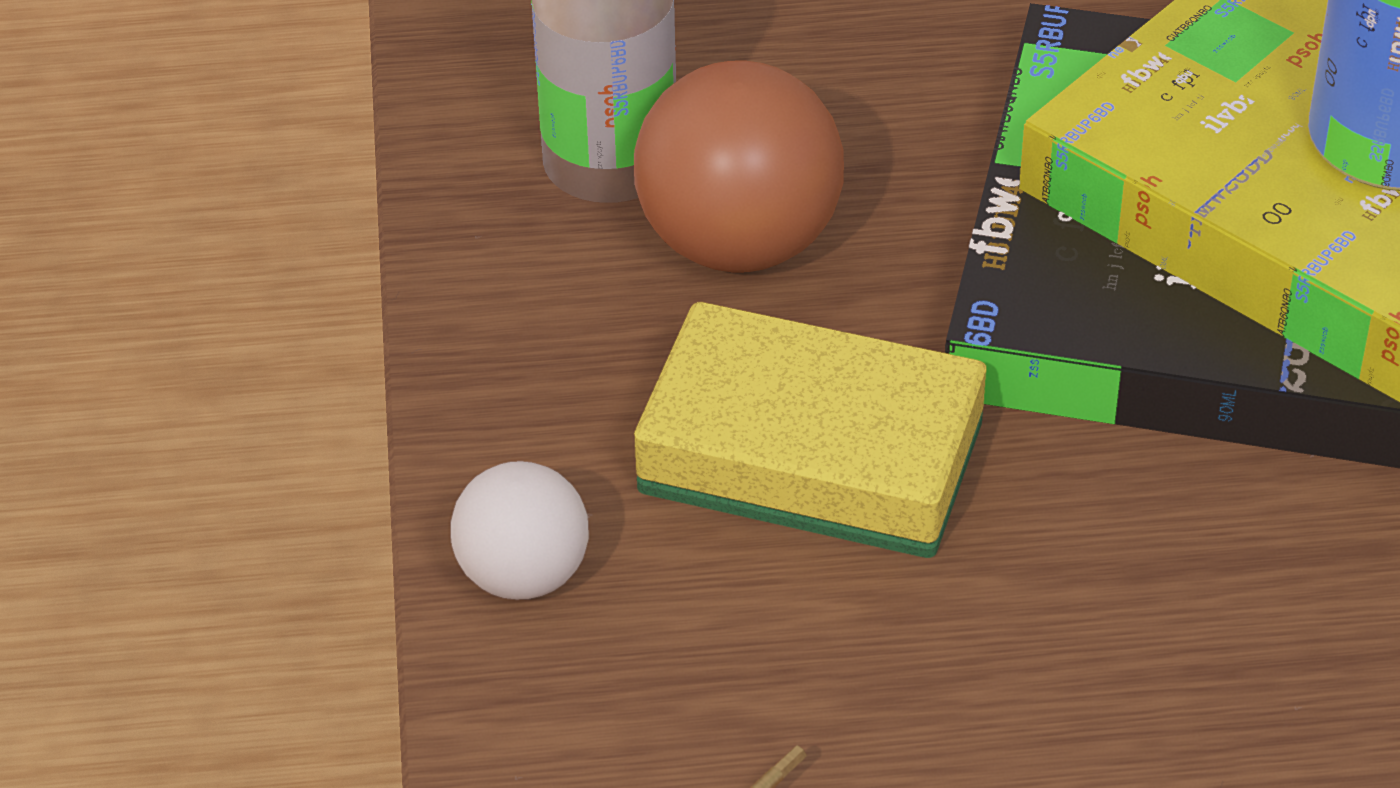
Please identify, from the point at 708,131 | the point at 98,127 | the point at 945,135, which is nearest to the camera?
the point at 708,131

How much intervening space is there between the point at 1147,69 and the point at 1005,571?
180mm

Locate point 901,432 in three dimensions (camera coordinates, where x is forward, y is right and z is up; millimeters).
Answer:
(926, 59, -11)

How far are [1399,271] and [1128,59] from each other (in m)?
0.12

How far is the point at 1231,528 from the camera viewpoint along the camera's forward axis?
0.93m

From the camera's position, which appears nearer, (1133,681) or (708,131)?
(1133,681)

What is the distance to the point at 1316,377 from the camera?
94.2 cm

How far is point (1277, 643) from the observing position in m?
0.90

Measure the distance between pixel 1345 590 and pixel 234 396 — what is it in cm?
129.5

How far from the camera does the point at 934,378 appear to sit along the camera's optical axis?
941 mm

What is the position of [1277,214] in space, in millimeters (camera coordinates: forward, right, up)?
(951, 174, 54)

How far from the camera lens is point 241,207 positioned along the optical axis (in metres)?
2.24

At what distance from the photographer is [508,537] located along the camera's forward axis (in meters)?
0.89

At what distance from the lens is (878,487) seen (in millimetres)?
912

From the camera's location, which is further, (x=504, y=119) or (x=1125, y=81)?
(x=504, y=119)

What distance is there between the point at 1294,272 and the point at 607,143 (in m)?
0.23

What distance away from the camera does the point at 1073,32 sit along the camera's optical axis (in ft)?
3.46
